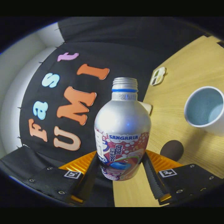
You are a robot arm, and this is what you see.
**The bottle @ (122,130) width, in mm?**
Roughly 58 mm.

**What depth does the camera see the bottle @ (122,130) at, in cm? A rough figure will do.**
The bottle @ (122,130) sits about 9 cm away.

